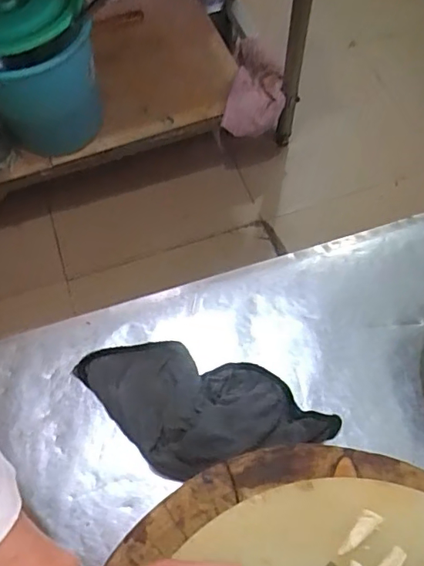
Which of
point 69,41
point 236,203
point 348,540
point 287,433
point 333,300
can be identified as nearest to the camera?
point 348,540

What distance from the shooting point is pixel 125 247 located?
1.883 metres

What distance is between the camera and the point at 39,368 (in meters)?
0.591

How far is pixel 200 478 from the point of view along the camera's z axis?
1.511 feet

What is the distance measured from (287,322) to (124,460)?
0.760 ft

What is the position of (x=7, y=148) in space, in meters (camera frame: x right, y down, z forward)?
(-0.546, -0.359, 1.442)

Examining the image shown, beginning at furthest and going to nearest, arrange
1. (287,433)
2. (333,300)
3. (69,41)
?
(69,41) → (333,300) → (287,433)

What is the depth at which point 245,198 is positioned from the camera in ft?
5.842

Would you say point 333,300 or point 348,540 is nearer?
point 348,540

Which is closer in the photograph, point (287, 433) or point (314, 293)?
point (287, 433)

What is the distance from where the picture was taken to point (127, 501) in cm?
52.4

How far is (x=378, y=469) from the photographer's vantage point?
0.461m

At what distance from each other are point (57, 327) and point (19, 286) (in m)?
1.185

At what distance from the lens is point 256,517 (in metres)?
0.423

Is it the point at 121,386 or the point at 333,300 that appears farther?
the point at 333,300

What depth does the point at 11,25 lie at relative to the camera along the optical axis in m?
1.251

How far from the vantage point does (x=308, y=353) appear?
587mm

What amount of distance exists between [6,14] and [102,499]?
44.91 inches

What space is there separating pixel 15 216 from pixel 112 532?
1.385 meters

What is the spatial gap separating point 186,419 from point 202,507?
0.093 meters

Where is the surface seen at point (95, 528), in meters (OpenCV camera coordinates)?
(-0.112, 0.235, 0.512)

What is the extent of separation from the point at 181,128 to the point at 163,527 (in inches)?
48.38

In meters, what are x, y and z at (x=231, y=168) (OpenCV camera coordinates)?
(0.066, -0.383, 1.791)
